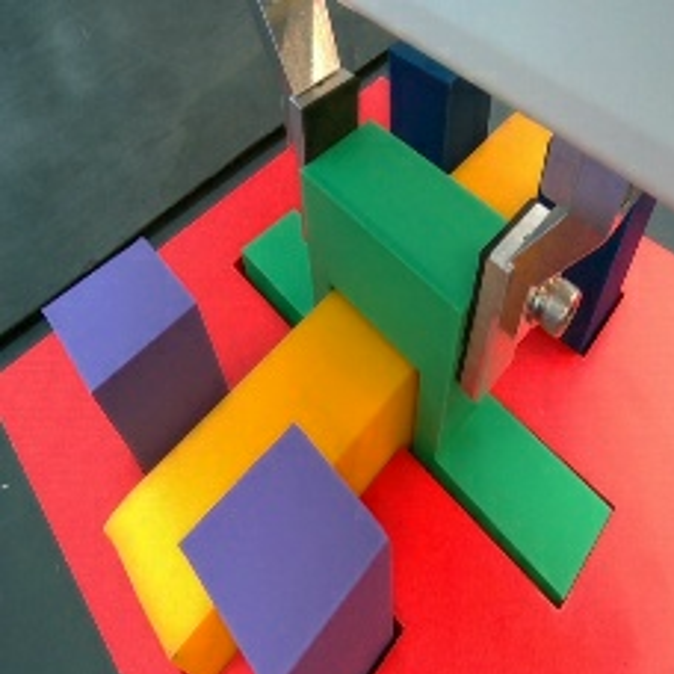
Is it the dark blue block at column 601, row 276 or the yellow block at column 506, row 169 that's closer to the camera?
dark blue block
